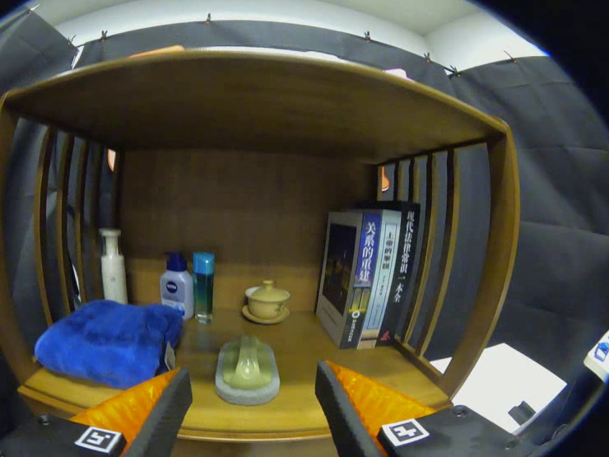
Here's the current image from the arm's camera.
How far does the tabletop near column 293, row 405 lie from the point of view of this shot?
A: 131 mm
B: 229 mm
B
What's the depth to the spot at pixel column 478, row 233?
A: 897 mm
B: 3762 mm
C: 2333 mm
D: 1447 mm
A
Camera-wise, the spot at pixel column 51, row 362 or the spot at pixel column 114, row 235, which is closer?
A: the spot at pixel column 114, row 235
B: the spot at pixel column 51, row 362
B
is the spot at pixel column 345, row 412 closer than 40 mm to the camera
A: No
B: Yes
A
